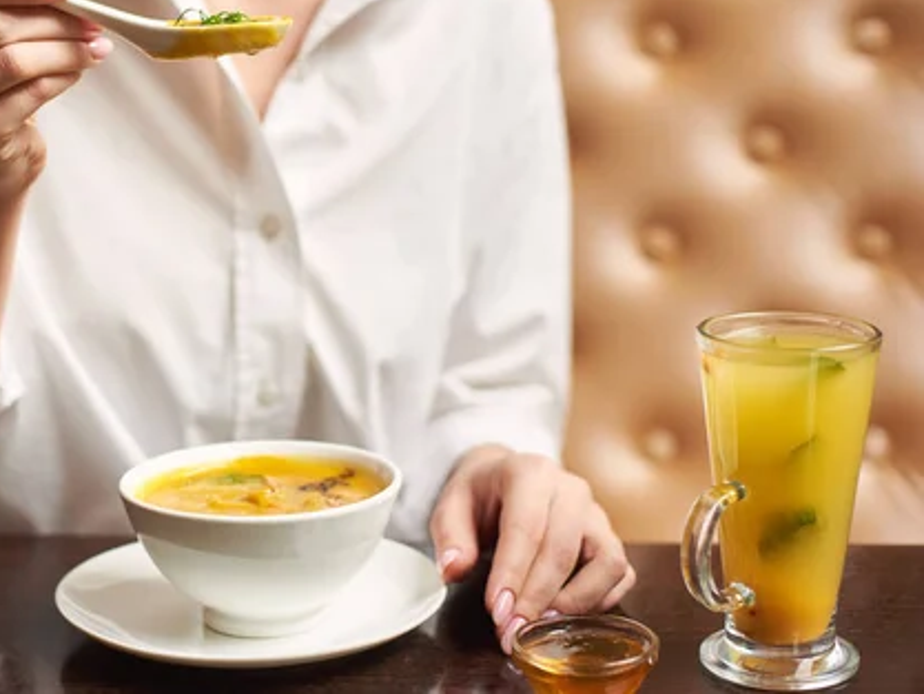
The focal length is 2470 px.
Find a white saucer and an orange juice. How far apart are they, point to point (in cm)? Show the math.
White saucer: at (180, 628), depth ≈ 104.0 cm
Orange juice: at (787, 473), depth ≈ 101.7 cm
Offset in the image plane ≈ 25.9 cm
Depth offset = 104.0 − 101.7 = 2.3 cm
Straight-line distance = √(offset in the image plane² + depth offset²) = √(25.9² + 2.3²) = 26.0 cm
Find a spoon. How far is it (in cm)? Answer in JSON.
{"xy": [182, 32], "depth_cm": 105.0}
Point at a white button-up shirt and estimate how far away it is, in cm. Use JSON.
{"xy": [193, 207], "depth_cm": 135.8}
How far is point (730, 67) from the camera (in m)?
1.620
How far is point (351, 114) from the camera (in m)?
1.381
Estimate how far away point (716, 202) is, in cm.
162.7
